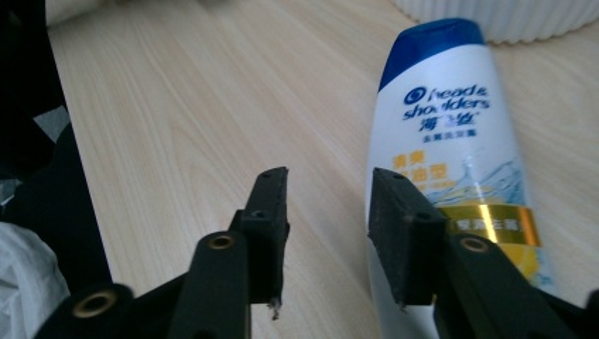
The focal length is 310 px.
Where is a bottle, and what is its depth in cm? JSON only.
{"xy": [444, 137], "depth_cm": 11.9}
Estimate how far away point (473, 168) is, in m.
0.110
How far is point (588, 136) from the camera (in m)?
0.139
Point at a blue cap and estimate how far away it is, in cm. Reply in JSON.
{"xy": [425, 40], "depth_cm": 14.7}
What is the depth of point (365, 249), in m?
0.142
